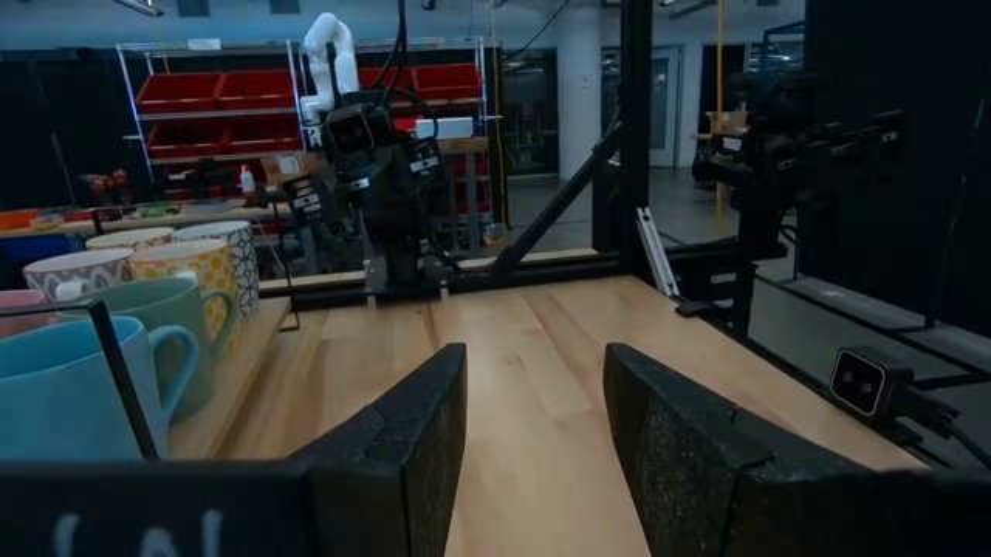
What's the lateral misalignment of the handle seen at (x=166, y=331) relative to the jaws, in centimetres?

left 23.7

What's the lateral misalignment of the light blue mug relative to the jaws, in centimetres?

left 24.4

In the wrist camera image, does the gripper need to move up or down to point straight at the light blue mug?

down

Along the tool's pointing axis, how far past the tip is the light blue mug, in centimetres?

12.8

How far forward must the end effector still travel before its fingertips draw level with the handle seen at (x=166, y=331), in centimetres?

20.9

